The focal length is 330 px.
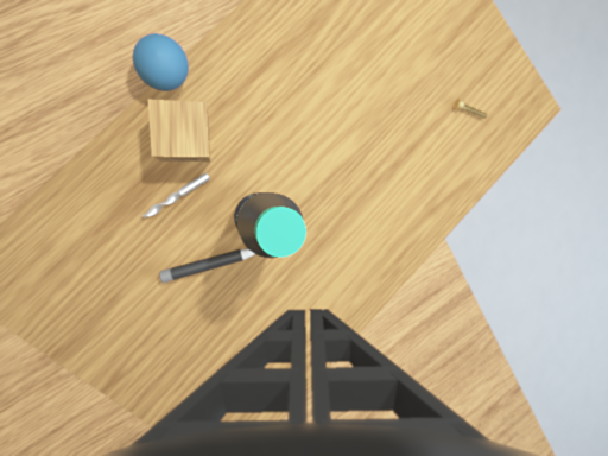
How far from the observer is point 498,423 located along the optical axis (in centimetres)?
43.1

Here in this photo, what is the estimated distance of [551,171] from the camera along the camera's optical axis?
129.1 cm

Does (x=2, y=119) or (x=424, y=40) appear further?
(x=424, y=40)

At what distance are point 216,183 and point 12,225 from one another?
17.2 cm

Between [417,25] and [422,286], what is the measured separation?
0.936 feet

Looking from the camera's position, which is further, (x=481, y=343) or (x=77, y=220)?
(x=481, y=343)

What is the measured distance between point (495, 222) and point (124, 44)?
52.10 inches

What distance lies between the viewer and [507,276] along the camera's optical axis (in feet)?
4.240

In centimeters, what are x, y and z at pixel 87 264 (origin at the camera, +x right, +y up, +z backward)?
(-19.4, -3.2, -29.3)

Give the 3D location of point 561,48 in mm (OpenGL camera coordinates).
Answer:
(977, 683, -1241)

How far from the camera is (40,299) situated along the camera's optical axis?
0.287m

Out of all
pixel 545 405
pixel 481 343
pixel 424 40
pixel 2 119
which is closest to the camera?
pixel 2 119

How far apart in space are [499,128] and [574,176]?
4.195 ft

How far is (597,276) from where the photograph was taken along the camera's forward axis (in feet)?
4.624

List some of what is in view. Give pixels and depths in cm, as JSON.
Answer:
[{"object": "bottle", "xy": [272, 225], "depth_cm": 19.4}, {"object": "bolt", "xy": [468, 108], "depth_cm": 36.1}, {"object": "ball", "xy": [160, 62], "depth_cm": 25.3}, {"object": "marker", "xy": [204, 265], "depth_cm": 30.6}, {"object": "block", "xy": [179, 131], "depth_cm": 26.0}]

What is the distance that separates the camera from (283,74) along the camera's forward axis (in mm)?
317

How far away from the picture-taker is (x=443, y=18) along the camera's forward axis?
0.351 metres

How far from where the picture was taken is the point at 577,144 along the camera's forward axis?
1308 millimetres
